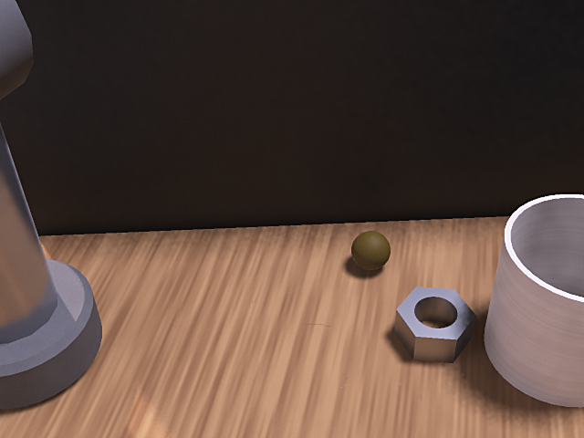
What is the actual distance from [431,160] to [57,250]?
0.256m

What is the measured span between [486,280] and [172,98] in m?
0.224

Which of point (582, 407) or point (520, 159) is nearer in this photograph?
point (582, 407)

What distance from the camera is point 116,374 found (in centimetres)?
42.2

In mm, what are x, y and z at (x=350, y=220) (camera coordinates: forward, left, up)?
(514, -41, -1)

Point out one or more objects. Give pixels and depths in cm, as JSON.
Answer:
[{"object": "nut", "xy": [439, 311], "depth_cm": 43.9}]

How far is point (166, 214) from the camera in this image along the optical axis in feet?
1.663

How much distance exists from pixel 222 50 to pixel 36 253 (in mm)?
153

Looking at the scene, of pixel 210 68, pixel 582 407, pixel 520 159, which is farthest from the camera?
pixel 520 159

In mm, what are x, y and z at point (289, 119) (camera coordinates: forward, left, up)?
(461, 1, 61)

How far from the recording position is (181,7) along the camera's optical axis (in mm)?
412

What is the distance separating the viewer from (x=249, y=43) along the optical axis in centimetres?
42.7

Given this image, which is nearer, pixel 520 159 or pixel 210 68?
pixel 210 68

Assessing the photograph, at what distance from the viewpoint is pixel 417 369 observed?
0.418 m

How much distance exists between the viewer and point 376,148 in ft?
1.562

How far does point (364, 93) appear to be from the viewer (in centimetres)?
45.0

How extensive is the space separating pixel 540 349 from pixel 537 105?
0.524ft

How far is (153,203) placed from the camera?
50.0 centimetres
